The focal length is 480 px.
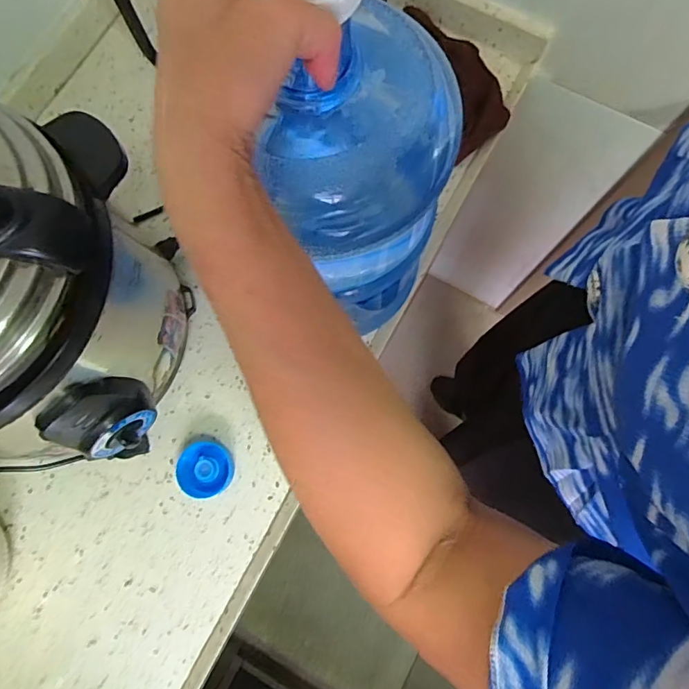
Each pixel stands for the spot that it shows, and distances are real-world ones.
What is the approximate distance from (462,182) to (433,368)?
0.79m

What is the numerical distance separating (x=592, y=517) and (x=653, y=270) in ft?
0.68

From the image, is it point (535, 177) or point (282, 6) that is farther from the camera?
point (535, 177)

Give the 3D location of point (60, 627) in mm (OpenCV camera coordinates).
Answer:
(-293, 292, 494)

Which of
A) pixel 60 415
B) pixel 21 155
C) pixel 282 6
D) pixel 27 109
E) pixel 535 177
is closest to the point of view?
pixel 282 6

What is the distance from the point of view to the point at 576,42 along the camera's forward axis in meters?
0.59

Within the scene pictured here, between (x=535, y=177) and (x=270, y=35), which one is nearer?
(x=270, y=35)

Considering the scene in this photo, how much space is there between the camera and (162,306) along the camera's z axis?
46.9 centimetres

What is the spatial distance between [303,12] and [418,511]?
0.23 metres

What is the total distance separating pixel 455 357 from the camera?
1345 mm

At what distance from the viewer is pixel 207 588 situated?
1.647ft

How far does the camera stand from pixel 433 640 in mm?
209

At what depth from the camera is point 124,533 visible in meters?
0.52

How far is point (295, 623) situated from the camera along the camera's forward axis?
1.24 metres

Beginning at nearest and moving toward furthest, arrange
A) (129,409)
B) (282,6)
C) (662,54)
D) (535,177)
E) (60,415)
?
(282,6), (60,415), (129,409), (662,54), (535,177)

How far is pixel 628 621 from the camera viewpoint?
0.17 metres

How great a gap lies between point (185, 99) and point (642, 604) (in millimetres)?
267

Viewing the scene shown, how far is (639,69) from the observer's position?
23.05 inches

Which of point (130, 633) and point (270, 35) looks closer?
point (270, 35)

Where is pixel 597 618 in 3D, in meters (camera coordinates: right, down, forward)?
(0.094, 0.101, 0.176)

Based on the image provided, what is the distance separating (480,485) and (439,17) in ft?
2.20

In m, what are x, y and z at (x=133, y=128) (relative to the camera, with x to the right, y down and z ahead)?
(-0.274, -0.281, 0.630)

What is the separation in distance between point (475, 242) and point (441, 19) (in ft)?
2.22
